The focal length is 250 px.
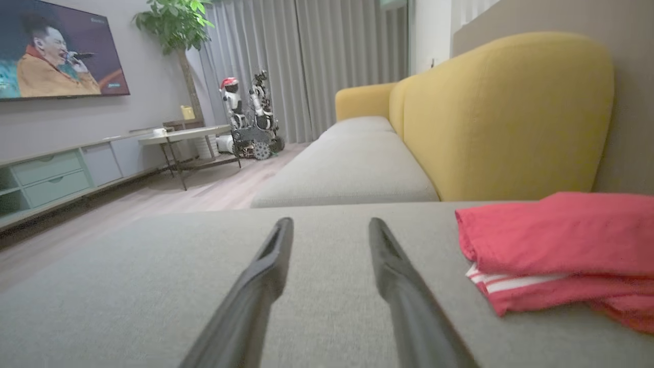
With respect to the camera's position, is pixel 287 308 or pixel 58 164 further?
pixel 58 164

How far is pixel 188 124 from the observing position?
9.399ft

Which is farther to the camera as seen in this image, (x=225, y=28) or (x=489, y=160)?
(x=225, y=28)

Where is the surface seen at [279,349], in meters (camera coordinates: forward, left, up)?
(0.233, 0.045, -0.136)

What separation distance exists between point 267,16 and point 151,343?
4.082m

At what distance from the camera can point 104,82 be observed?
2199mm

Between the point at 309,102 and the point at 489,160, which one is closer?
the point at 489,160

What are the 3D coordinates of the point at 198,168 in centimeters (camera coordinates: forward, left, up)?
(252.1, 130.0, 35.9)

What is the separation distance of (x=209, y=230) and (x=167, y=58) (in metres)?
3.510

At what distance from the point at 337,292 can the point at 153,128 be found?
3077 millimetres

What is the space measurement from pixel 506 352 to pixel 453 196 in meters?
0.498

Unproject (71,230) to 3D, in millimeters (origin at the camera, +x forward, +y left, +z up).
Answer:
(1564, 1659, -173)

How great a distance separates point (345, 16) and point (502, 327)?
3878mm

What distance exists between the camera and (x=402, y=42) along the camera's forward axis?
10.507 ft

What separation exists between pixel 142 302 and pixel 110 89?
289.3 centimetres

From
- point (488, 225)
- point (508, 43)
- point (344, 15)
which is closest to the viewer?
point (488, 225)

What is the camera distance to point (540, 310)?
0.233m

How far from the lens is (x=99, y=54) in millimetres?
2151

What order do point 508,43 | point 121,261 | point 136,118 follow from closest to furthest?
1. point 121,261
2. point 508,43
3. point 136,118

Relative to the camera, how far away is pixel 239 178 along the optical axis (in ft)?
7.479

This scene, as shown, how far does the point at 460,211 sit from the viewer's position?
0.360m

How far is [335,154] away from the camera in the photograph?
103.6cm

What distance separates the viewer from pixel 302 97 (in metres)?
3.644
